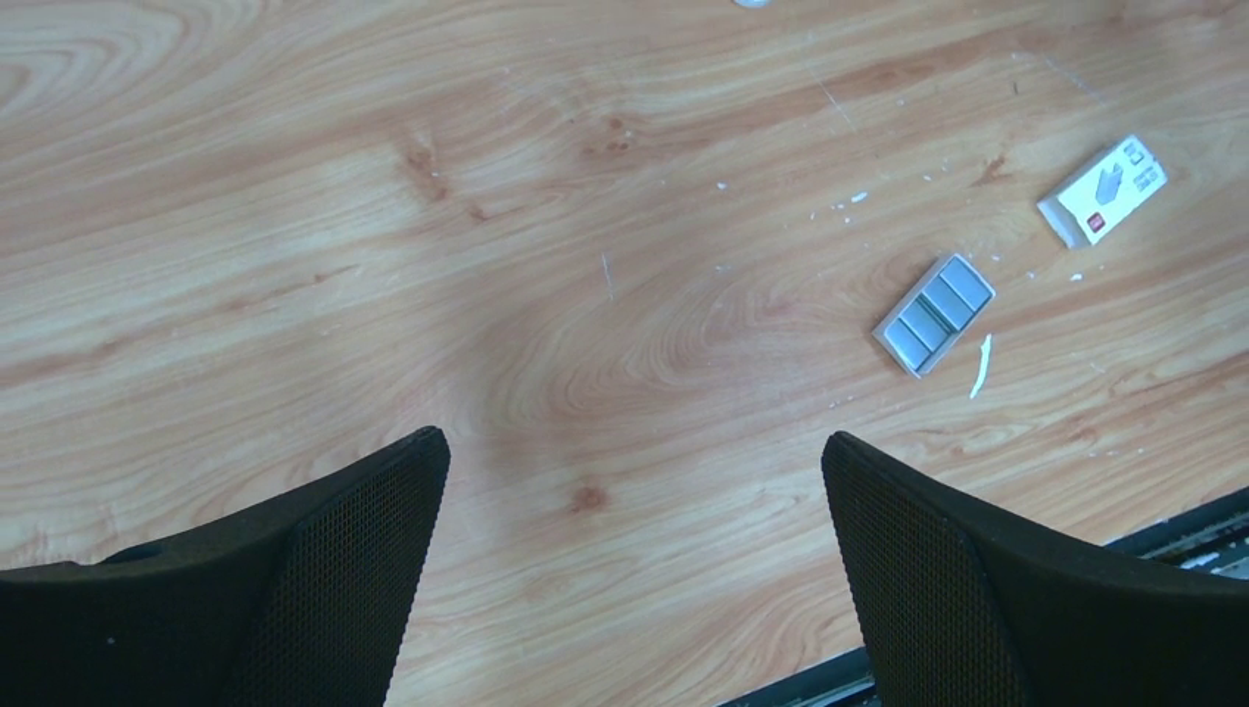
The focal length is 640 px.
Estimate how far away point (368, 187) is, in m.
0.289
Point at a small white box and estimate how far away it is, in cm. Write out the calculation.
Position in the image: (1086, 206)
Edge pixels: (1056, 232), (1150, 154)
Size in the image = √((1150 − 1056)² + (232 − 154)²) = 122 px
Real size ≈ 5.8 cm
Distance from the camera = focal length × real size / size in the image = 640 × 5.8 / 122 = 30.4 cm
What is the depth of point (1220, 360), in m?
0.339
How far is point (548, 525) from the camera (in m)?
0.296
